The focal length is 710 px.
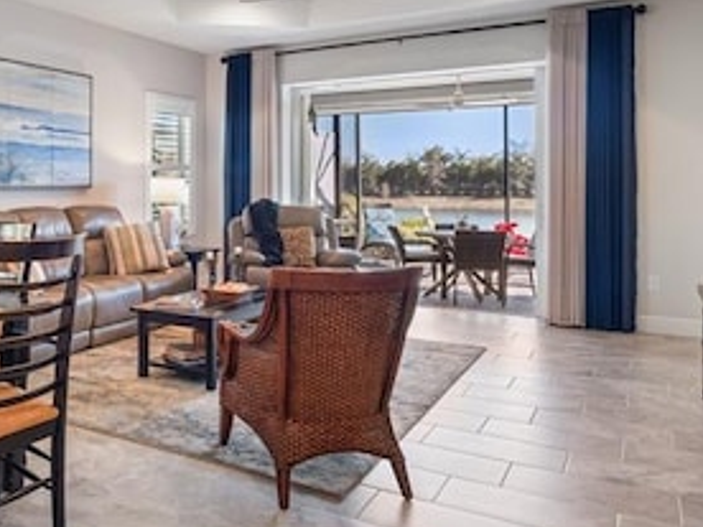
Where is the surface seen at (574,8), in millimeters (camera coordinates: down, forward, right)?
(-2234, 6627, 1840)

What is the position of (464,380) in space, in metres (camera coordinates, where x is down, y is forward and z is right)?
(0.72, 4.99, 0.66)

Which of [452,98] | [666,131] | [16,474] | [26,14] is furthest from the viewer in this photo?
[452,98]

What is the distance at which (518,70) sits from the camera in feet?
23.7

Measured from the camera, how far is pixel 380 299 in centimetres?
287

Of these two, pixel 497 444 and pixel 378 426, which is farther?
pixel 497 444

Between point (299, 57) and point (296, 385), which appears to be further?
point (299, 57)

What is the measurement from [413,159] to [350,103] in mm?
1346

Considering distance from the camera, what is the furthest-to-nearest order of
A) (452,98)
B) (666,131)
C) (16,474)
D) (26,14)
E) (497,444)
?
(452,98)
(666,131)
(26,14)
(497,444)
(16,474)

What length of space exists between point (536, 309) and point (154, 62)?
4.60 meters

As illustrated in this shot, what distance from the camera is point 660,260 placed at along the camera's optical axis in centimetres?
683

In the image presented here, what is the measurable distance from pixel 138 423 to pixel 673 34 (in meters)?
5.42

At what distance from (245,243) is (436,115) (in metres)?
3.98

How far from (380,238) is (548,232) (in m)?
3.44

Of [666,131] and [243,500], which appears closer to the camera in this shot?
[243,500]

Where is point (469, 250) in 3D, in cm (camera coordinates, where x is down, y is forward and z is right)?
(-17, 803, 114)

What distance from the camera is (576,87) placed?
6.70 meters

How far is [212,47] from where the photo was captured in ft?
25.2

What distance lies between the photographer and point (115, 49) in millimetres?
6559

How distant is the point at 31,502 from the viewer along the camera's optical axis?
8.90ft

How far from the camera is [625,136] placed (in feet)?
21.8

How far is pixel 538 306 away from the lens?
24.2ft

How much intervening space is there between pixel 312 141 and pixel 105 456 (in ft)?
20.5
